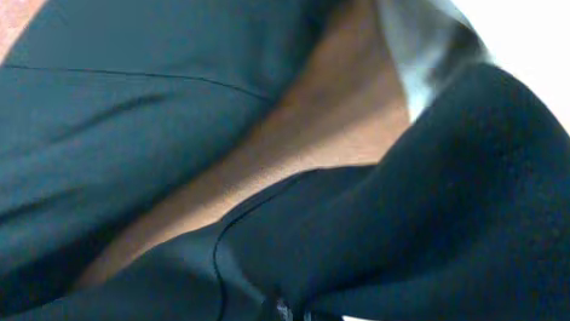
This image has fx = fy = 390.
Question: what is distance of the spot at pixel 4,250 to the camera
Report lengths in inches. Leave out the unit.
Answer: 10.0

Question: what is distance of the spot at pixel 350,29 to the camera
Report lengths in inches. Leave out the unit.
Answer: 7.8

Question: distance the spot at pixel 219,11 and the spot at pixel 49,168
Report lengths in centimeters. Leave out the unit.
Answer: 14.3

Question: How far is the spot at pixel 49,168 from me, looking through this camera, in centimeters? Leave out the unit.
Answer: 24.5

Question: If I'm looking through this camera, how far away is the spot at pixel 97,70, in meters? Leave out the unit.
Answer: 0.236

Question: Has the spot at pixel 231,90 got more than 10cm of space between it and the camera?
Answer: yes

